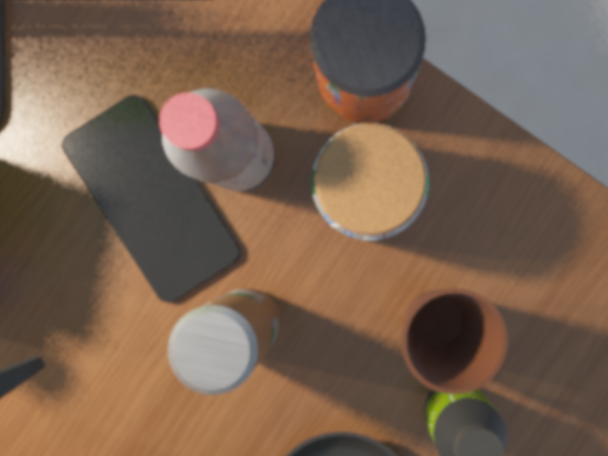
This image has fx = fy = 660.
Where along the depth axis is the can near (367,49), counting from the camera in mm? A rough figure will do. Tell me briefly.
Its depth is about 409 mm.

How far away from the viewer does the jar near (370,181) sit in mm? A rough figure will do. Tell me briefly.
417 mm, roughly.

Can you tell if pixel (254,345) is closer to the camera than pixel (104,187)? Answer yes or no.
Yes

